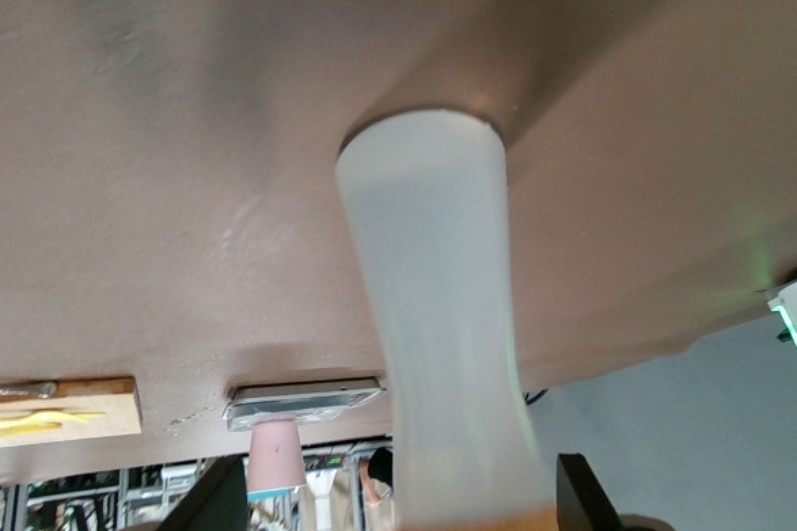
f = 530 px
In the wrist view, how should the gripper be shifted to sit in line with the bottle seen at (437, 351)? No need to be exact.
1 cm right and 3 cm up.
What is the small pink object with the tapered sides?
A pink cup
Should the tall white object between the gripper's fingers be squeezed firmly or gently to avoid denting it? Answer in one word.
Gently
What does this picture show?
A gripper's camera looks over a tabletop with a tall white object close up, a pink cup by a shallow clear or silvery container, and a wooden tray holding yellow cutlery.
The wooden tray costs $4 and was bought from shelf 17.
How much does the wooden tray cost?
The wooden tray costs $4.
